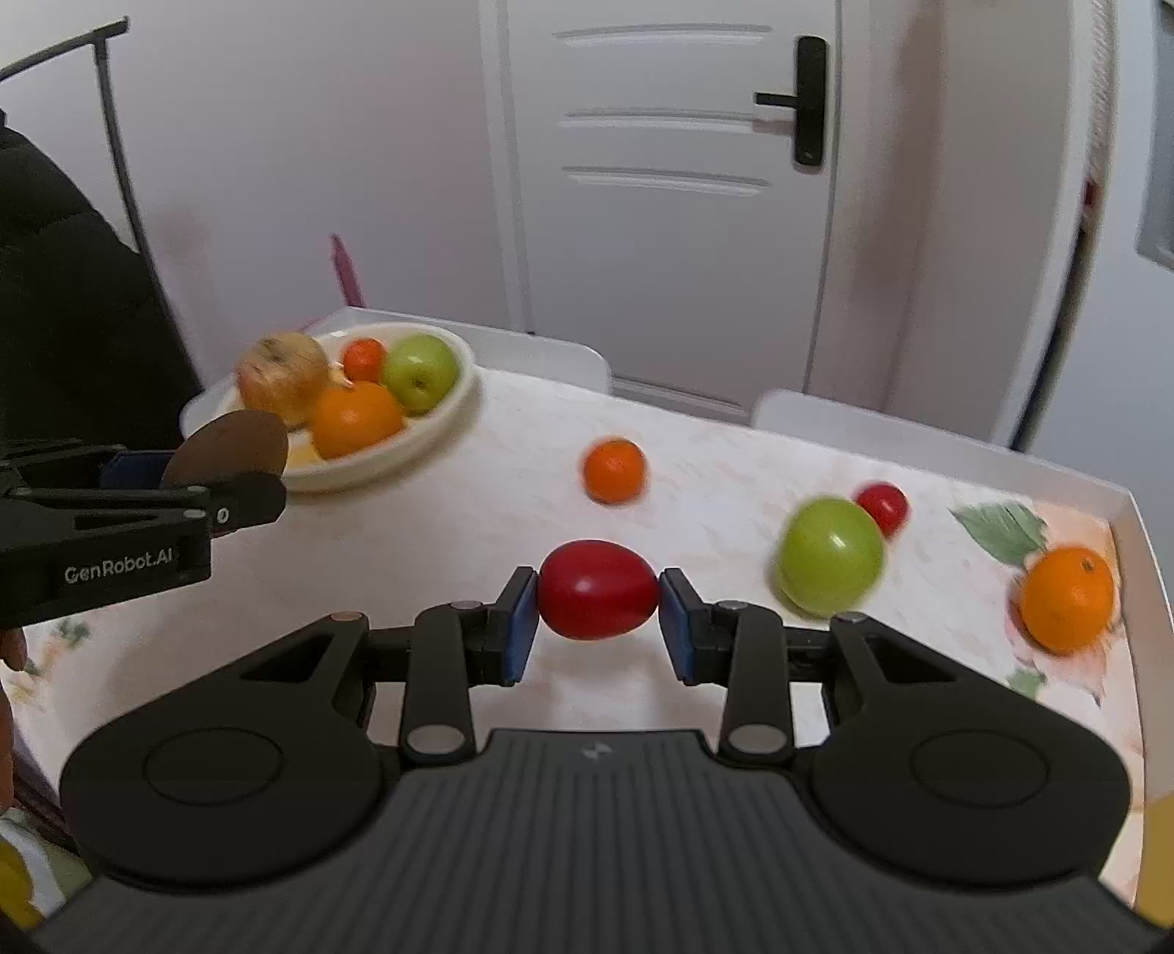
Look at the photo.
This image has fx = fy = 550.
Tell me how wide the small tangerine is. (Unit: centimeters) 3.7 cm
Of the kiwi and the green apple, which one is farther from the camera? the green apple
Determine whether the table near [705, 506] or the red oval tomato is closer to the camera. the red oval tomato
